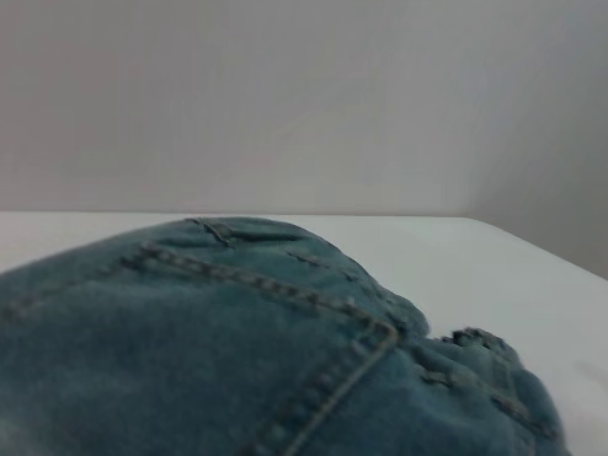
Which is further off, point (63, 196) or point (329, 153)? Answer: Point (329, 153)
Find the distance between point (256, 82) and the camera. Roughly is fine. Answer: ~50 cm
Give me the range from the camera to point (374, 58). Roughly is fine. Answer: ~56 cm
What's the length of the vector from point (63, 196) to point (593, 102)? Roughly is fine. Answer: ~57 cm
